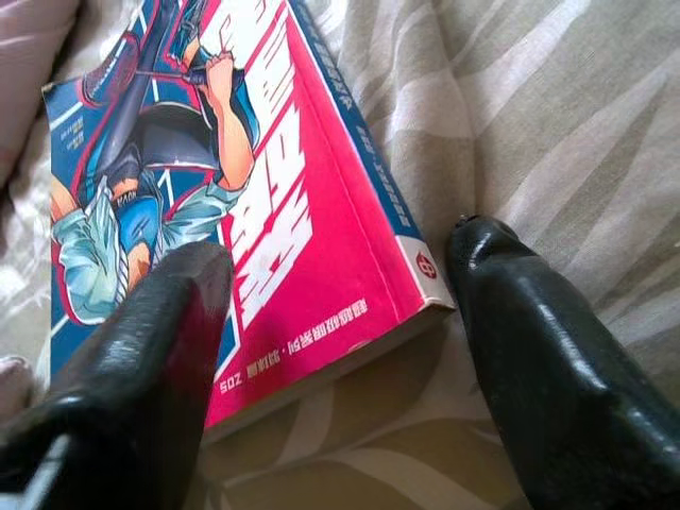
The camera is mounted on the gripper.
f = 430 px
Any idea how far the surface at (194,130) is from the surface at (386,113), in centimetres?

7.8 centimetres

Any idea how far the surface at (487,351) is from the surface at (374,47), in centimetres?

8.7 centimetres

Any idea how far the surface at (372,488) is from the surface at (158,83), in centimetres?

17.4 centimetres

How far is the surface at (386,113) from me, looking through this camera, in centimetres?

11.2 centimetres

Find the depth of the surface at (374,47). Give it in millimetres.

119 millimetres

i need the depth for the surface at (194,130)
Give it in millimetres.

155 millimetres

